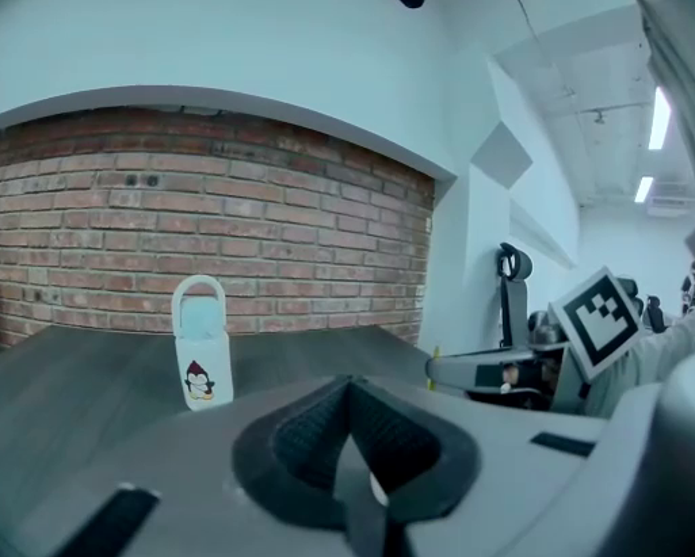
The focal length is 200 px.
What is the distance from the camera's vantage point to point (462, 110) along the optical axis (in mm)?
673

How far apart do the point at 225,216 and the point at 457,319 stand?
0.904m

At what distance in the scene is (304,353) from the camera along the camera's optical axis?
522 mm

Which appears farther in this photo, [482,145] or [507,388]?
[482,145]

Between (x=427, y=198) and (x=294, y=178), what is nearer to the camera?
(x=294, y=178)

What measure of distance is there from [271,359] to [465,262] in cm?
75.7

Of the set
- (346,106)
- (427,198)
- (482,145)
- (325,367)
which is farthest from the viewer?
(427,198)

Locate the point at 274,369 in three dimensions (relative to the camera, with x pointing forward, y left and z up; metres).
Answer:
(0.425, 0.165, -0.205)

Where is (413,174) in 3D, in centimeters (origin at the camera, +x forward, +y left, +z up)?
(81.0, -28.9, 45.7)

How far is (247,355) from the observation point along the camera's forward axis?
0.462 meters

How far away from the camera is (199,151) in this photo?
1.511ft

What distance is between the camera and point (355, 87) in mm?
503

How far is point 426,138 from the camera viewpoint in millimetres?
653

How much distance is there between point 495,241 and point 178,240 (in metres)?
1.213

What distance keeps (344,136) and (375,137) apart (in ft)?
0.330

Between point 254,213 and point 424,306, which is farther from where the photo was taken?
point 424,306

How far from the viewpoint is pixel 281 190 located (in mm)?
588

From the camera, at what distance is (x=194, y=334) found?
0.250 meters

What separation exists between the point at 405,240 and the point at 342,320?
0.421 m

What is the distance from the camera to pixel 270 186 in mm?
571

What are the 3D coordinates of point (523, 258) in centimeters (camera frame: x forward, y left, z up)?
(69.0, -73.1, 8.4)

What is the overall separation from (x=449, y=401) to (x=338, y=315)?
0.661 meters

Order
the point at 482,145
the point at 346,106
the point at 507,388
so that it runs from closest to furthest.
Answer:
1. the point at 507,388
2. the point at 346,106
3. the point at 482,145
